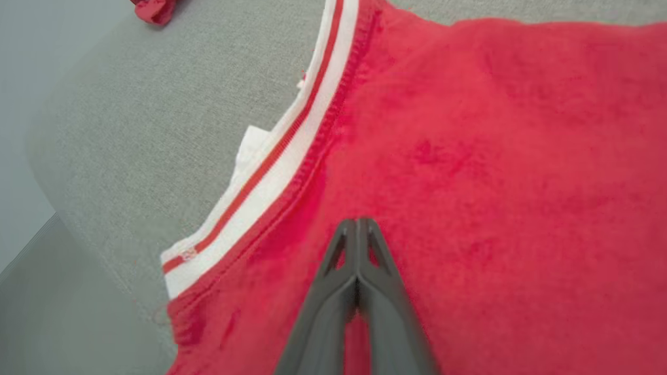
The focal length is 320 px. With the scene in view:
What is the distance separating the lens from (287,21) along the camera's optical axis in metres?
0.242

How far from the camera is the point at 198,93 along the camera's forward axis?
0.790 feet

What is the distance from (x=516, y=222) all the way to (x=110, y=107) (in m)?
0.333

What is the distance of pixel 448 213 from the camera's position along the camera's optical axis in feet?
0.323

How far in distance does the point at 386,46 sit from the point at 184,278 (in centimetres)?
12.6

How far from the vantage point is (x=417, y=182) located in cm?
10.6

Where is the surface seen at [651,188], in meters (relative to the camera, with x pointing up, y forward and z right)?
(0.000, 0.080, 0.084)

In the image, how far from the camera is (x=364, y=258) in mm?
83

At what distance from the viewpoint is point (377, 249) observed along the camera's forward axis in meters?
0.088

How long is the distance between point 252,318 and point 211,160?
121 mm

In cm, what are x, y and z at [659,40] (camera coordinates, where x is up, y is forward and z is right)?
(4.5, 9.3, 10.0)

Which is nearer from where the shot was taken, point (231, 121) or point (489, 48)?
point (489, 48)

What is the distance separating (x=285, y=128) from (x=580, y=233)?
10.3cm

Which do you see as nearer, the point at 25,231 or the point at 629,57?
the point at 629,57

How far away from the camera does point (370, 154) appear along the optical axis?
117mm

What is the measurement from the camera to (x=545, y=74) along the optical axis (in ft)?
0.349

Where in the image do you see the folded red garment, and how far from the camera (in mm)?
(548, 163), 93 mm

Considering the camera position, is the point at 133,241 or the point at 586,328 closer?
the point at 586,328
